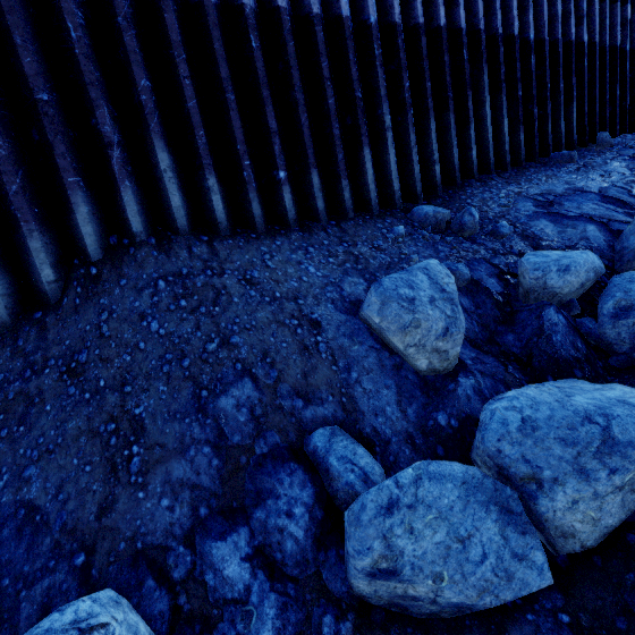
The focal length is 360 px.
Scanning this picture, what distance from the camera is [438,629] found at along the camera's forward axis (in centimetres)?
231

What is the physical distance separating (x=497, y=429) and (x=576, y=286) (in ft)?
8.03

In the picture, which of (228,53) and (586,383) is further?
(228,53)

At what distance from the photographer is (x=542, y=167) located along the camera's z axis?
24.5ft

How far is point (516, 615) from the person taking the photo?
2244mm

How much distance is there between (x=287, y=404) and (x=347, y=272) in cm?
200

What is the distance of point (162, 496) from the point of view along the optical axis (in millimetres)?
2857

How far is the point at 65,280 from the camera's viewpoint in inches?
161

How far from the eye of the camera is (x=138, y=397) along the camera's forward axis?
11.0 feet

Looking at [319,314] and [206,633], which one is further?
[319,314]

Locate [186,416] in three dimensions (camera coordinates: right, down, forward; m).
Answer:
(-1.17, 0.89, 3.24)

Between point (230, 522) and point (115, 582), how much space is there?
0.85 metres

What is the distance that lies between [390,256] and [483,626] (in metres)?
3.92

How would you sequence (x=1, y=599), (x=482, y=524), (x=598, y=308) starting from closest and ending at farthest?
(x=482, y=524), (x=1, y=599), (x=598, y=308)

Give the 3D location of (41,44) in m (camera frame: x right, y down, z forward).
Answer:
(-2.82, -2.79, 3.83)

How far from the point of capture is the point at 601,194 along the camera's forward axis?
6235mm

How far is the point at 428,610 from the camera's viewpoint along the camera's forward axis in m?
2.31

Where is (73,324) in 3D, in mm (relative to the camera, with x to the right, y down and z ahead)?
(-2542, 80, 3810)

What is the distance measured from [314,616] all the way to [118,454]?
1982 mm

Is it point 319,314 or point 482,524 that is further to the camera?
point 319,314

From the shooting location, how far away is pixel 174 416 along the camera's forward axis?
10.6 feet

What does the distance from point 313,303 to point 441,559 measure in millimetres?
2706

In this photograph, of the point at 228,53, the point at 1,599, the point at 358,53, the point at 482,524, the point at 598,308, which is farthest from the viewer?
the point at 358,53
